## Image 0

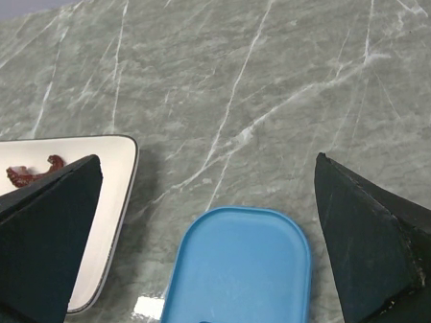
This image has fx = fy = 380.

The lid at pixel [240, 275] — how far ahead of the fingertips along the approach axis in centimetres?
0.6 centimetres

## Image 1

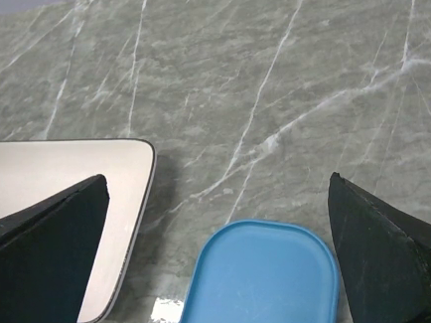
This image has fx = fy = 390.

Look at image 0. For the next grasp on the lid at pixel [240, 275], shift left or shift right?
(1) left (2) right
(2) right

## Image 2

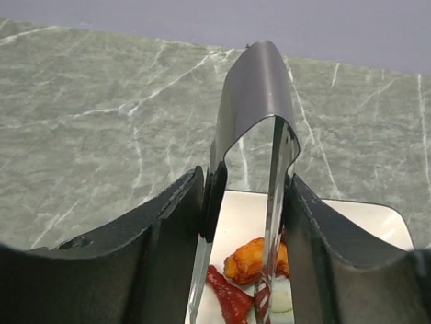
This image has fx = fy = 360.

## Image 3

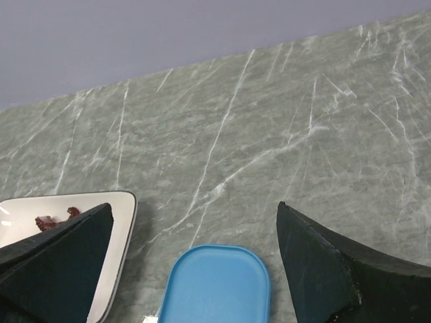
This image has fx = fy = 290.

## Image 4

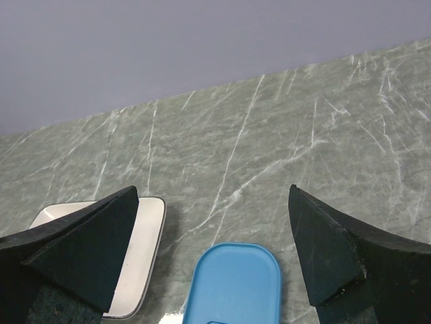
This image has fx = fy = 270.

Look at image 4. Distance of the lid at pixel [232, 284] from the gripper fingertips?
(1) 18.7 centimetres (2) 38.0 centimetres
(1) 18.7 centimetres

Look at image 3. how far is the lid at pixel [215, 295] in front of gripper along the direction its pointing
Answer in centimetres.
0.7 centimetres

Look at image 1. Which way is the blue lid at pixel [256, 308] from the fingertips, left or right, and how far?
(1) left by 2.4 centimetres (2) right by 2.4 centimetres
(2) right by 2.4 centimetres

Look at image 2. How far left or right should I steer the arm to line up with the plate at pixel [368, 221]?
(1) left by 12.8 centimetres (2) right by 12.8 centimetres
(2) right by 12.8 centimetres

